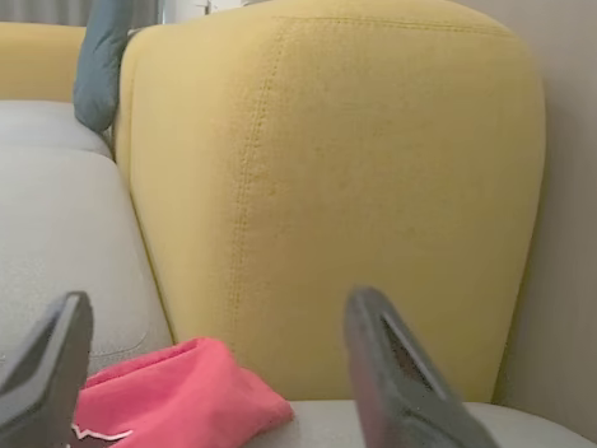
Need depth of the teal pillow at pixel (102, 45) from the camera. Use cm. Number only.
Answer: 170.7
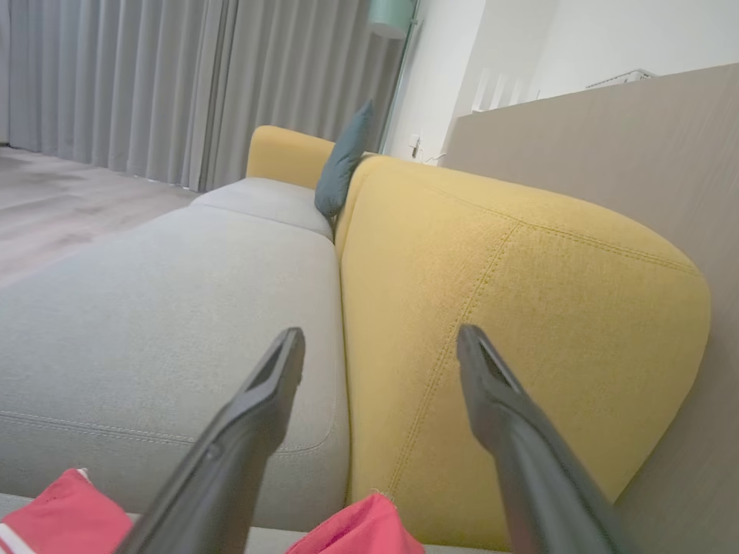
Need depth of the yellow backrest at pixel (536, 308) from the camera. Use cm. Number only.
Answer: 32.5
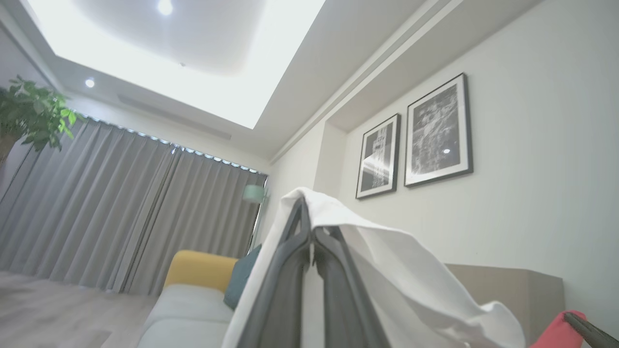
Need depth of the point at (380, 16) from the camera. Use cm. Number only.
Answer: 157.9
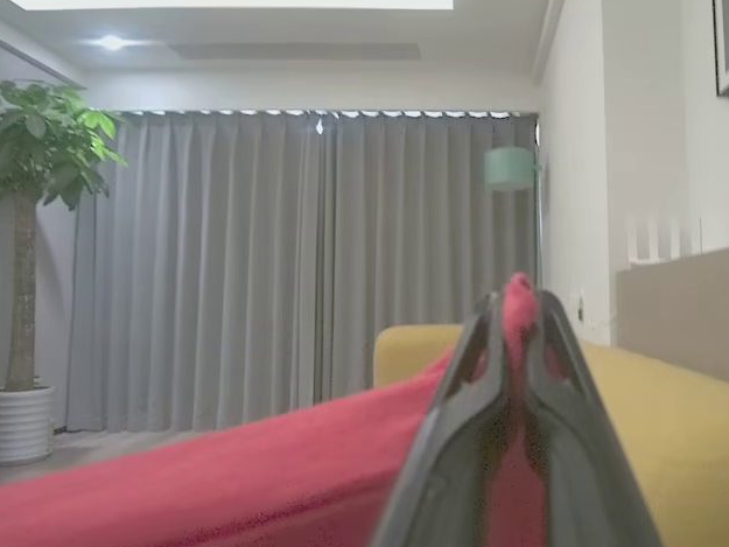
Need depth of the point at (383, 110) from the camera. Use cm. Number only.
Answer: 389.9
